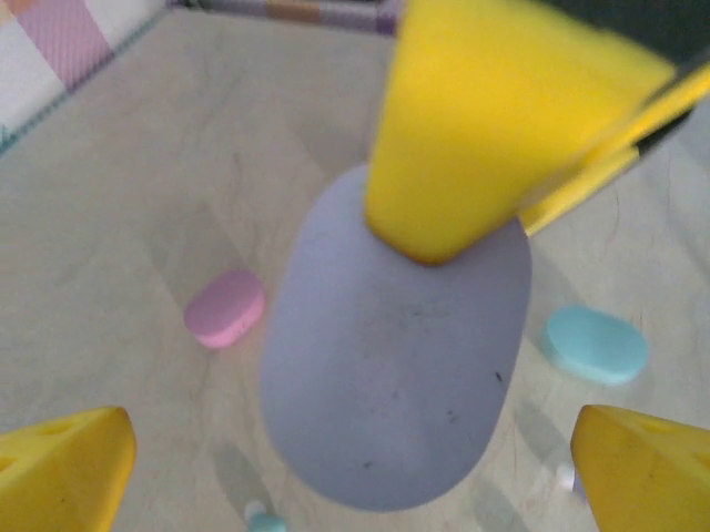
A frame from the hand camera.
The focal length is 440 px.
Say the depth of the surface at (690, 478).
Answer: 6.2 cm
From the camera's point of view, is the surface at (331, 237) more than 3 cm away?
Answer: Yes
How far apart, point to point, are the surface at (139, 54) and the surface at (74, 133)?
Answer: 15.4 cm
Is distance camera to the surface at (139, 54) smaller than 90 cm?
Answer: Yes
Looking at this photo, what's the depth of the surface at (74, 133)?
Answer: 46.6 cm
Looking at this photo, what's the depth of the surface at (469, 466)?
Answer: 6.3 cm
